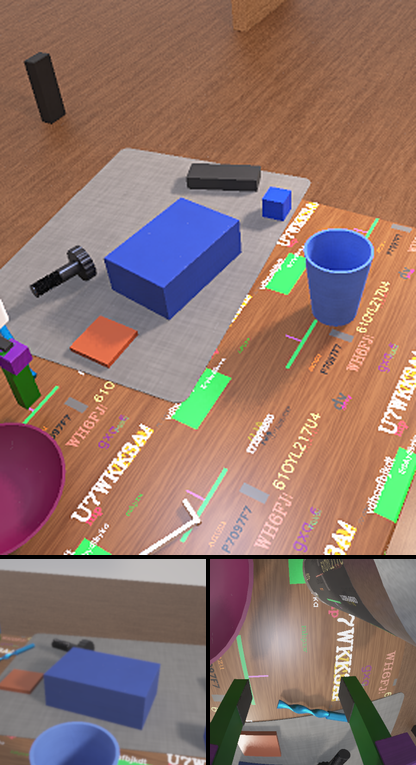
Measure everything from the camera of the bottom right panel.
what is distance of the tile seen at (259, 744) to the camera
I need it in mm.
It's about 184 mm away.

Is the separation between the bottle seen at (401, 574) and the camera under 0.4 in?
no

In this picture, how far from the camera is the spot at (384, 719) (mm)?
Somewhere near 211 mm.

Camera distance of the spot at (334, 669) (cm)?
About 15.5 cm from the camera.

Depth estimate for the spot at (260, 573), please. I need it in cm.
Estimated at 10.5 cm.

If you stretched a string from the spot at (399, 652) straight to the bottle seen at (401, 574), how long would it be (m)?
roughly 0.164 m

